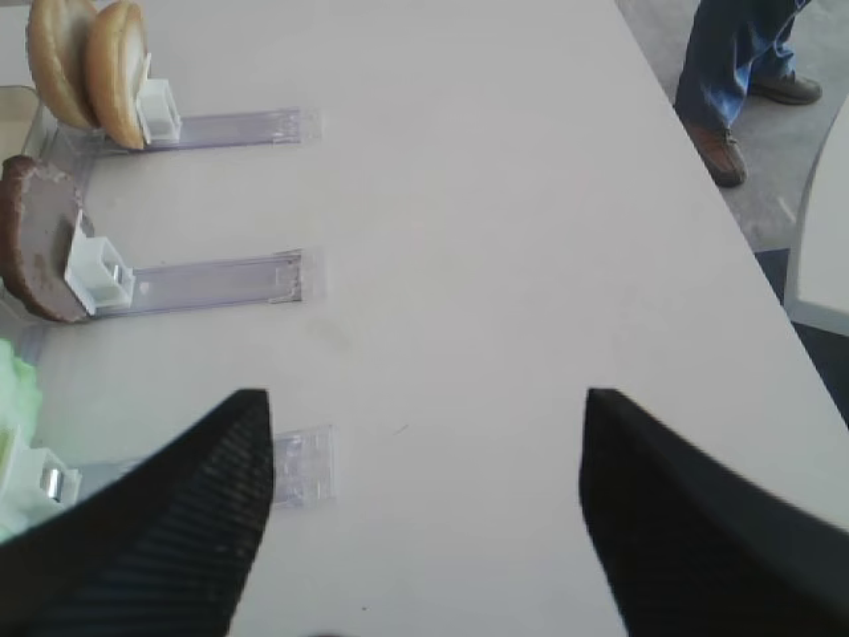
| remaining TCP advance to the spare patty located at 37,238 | 0.22 m |
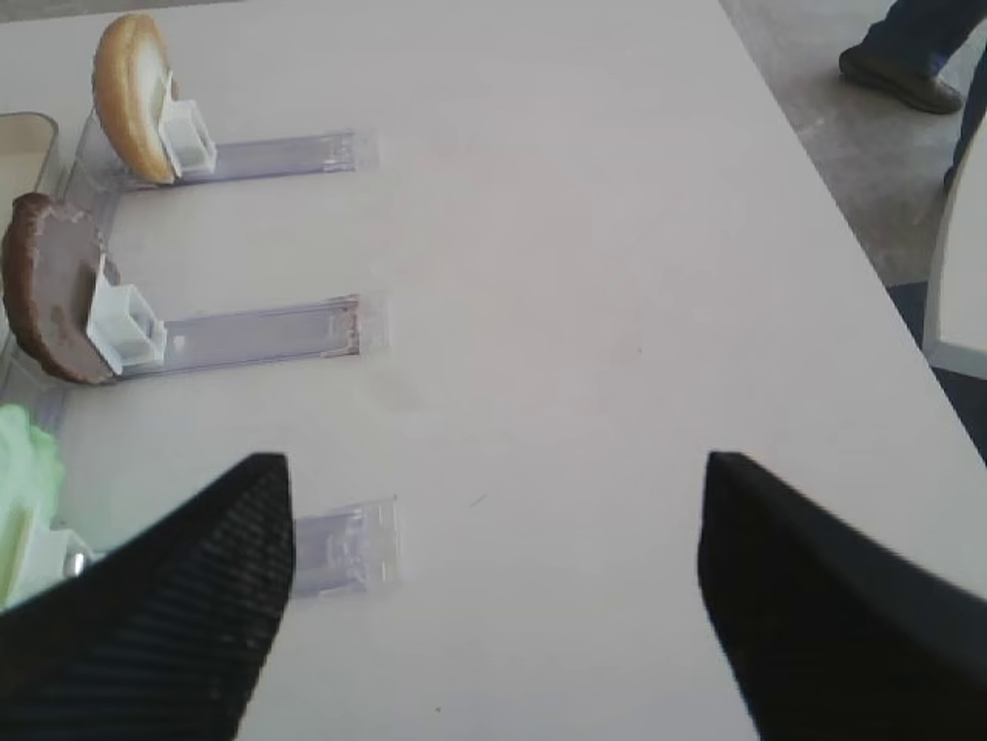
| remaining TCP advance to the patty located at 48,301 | 0.21 m |
